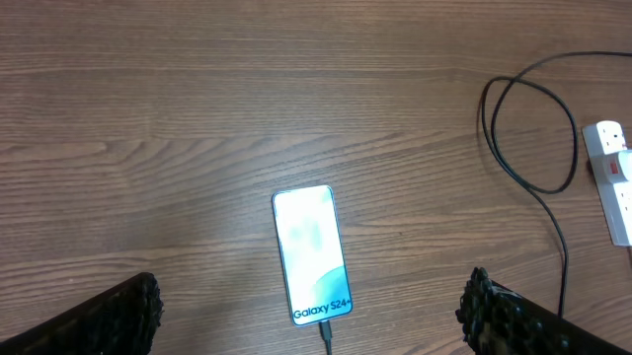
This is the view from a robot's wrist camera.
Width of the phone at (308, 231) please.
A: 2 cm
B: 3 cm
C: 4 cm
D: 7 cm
D
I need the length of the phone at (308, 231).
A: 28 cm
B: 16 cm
B
